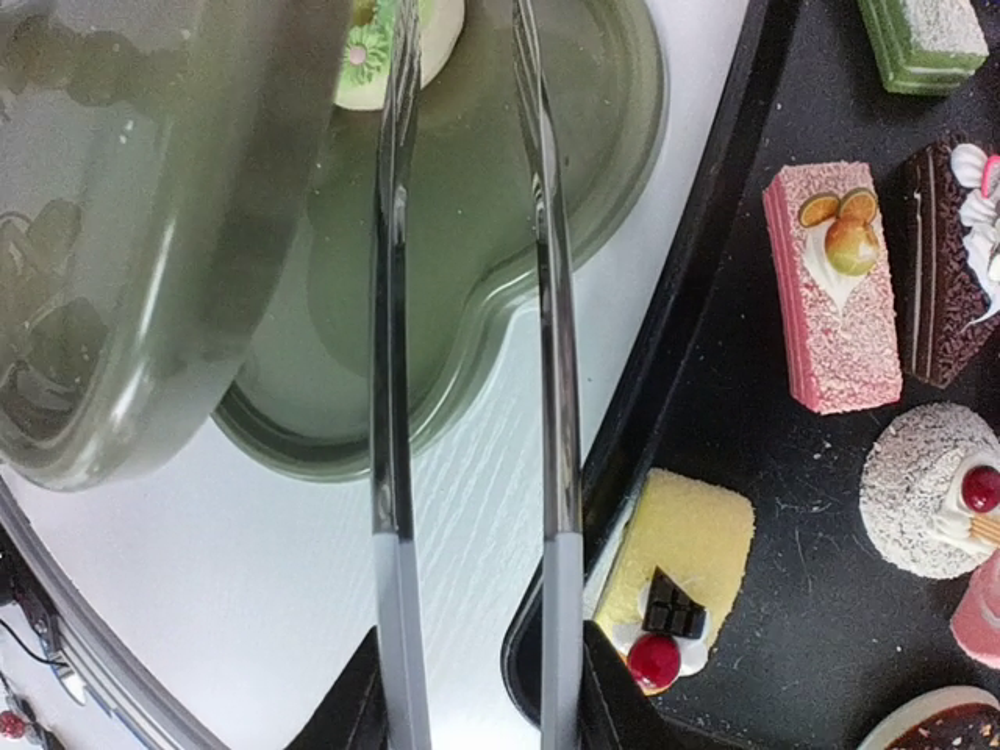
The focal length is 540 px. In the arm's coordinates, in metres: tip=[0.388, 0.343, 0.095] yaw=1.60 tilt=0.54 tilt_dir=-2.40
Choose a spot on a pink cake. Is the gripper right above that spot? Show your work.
Pink cake: at (824, 219)
Where the gripper would land: (485, 649)
Offset right in the image ≈ 0.072 m
Offset up in the image ≈ 0.088 m
Image right, in the arm's axes = (cos(yaw), sin(yaw)) = (cos(1.60), sin(1.60)) = (-0.029, 1.000)
Image up, in the arm's axes = (-sin(yaw), cos(yaw)) = (-1.000, -0.029)
Move = offset right * image right + offset up * image up = 0.072 * (-0.029, 1.000) + 0.088 * (-1.000, -0.029) = (-0.090, 0.069) m
Target = tip + move = (0.388, 0.343) + (-0.090, 0.069) = (0.298, 0.412) m
Length of the move = sqrt((-0.090)^2 + 0.069^2) = 0.113 m
Lined up (within 0.02 m)? 0.113 >= 0.02, so no
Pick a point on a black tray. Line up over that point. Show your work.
Black tray: at (835, 636)
Where the gripper would land: (485, 649)
Offset right in the image ≈ 0.098 m
Offset up in the image ≈ -0.049 m (measured parallel to the ground, though from here the point appears above the landing spot)
Image right, in the arm's axes = (cos(yaw), sin(yaw)) = (cos(1.60), sin(1.60)) = (-0.029, 1.000)
Image up, in the arm's axes = (-sin(yaw), cos(yaw)) = (-1.000, -0.029)
Move = offset right * image right + offset up * image up = 0.098 * (-0.029, 1.000) + (-0.049) * (-1.000, -0.029) = (0.046, 0.099) m
Target = tip + move = (0.388, 0.343) + (0.046, 0.099) = (0.434, 0.442) m
Length of the move = sqrt(0.046^2 + 0.099^2) = 0.109 m
Lined up already (within 0.02 m)? 0.109 >= 0.02, so no
